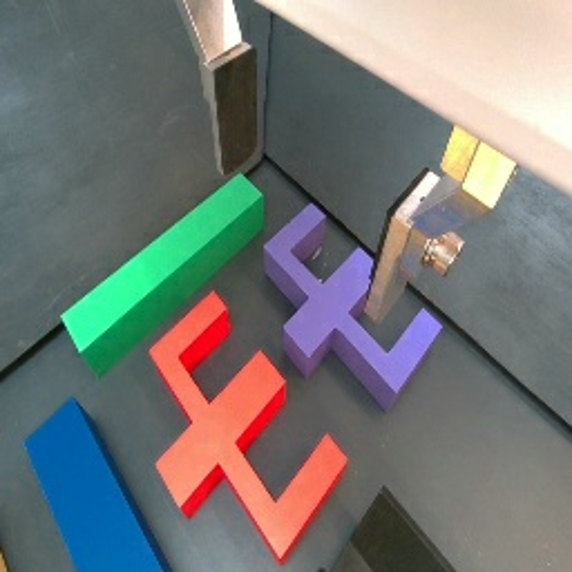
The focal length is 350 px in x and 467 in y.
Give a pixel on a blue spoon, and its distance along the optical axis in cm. I can't answer that: there isn't a blue spoon in the photo.
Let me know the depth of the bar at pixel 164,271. 31.5 centimetres
